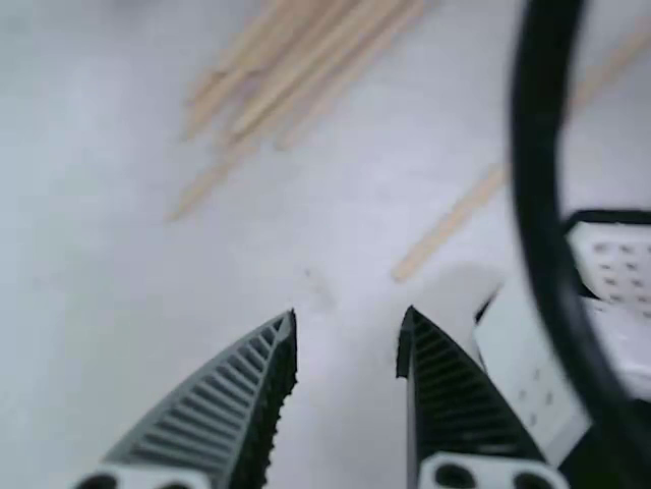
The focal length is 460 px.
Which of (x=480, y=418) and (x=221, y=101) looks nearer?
(x=480, y=418)

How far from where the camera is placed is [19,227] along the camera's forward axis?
250 mm

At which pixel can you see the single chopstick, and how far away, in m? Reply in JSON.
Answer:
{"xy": [458, 218], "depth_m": 0.230}

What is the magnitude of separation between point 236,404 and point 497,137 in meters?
0.18

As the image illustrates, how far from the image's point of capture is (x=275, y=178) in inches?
9.11

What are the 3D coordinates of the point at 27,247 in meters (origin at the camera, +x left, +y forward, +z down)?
(0.157, 0.254, 0.004)

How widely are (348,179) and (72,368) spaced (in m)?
0.21

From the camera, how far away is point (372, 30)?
8.00 inches

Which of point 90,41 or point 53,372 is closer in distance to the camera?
point 90,41

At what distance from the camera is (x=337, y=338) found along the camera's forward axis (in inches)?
10.38

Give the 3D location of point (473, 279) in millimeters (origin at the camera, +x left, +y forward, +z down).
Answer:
(-83, 243, 21)

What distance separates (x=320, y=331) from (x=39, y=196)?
16.6cm

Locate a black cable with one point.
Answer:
(539, 203)

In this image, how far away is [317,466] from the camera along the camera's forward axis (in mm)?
302

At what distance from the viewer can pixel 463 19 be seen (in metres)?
0.20

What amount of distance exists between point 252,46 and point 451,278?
151 millimetres

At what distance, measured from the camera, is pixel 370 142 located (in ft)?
0.73

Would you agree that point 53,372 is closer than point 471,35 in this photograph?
No

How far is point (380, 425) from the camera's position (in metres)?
0.28
